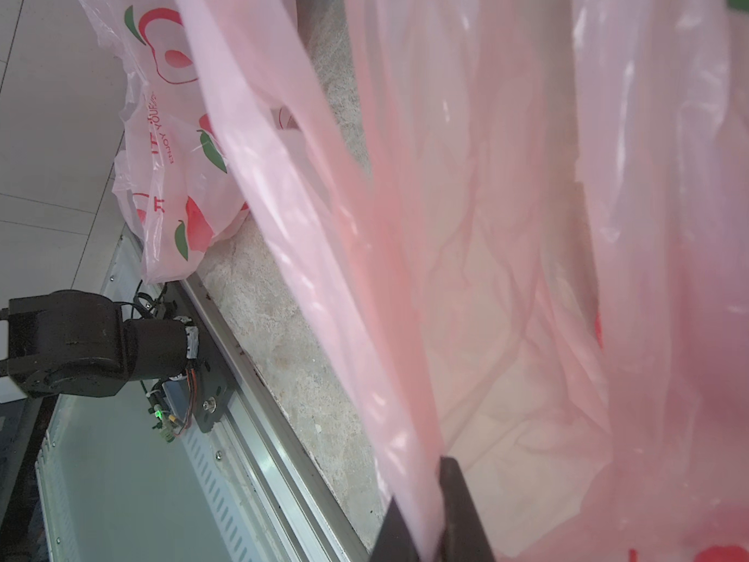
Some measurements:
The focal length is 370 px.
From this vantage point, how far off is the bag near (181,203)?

about 35.2cm

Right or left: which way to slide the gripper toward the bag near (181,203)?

left

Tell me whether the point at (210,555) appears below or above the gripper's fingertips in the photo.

below

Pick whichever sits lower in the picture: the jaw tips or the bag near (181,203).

the jaw tips

